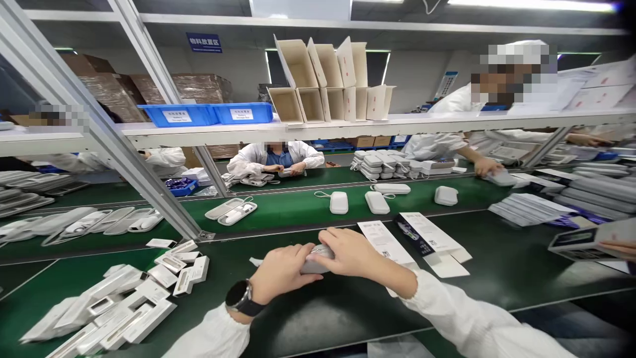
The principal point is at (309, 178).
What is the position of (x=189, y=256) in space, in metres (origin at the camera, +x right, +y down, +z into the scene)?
(-0.384, 0.331, 0.497)

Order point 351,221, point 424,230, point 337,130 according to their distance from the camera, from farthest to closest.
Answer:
point 351,221
point 424,230
point 337,130

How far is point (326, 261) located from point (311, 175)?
39.54 inches

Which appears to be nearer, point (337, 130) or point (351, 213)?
point (337, 130)

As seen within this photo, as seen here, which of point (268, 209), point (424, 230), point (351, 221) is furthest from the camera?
point (268, 209)

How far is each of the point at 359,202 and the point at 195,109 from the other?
2.490 ft

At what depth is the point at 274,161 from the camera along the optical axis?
42.47 inches

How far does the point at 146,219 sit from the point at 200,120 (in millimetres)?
674

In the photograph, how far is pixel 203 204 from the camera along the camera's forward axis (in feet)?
2.654

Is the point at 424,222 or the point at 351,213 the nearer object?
the point at 424,222

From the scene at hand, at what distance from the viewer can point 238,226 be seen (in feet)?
2.135

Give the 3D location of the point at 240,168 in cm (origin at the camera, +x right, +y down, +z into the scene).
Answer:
(-40.5, -8.3, 91.4)

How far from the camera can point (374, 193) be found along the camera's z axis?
794 mm

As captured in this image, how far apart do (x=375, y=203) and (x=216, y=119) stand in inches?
28.44

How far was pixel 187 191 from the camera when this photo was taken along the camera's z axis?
87.8 cm

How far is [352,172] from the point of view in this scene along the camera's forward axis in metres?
1.185

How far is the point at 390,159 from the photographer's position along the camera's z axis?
0.980 meters

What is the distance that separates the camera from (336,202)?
0.727 meters

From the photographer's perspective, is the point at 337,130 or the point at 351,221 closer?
the point at 337,130

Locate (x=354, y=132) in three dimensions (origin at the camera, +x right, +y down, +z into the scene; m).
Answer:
(0.124, -0.167, 0.415)

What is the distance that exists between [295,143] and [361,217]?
0.732 metres

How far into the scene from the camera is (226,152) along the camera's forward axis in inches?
113.89

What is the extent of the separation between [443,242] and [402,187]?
0.428 meters
